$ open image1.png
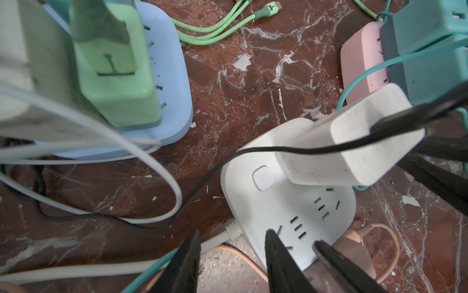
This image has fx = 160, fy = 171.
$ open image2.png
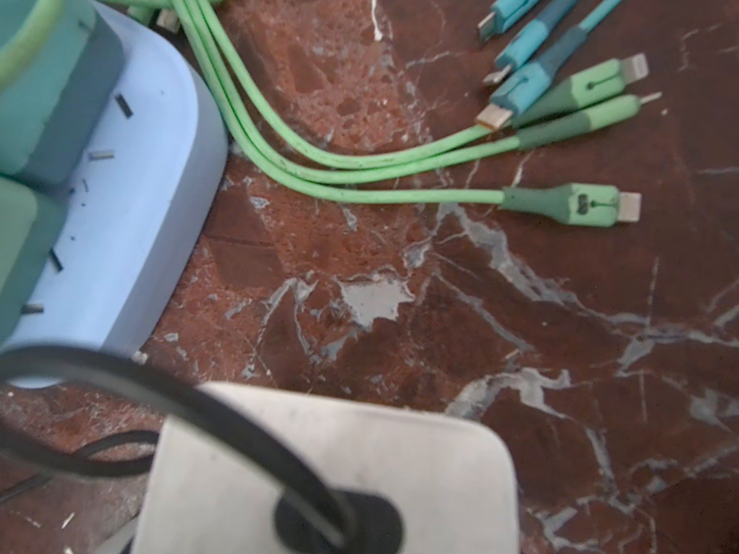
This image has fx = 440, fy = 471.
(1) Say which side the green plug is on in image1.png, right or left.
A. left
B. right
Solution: A. left
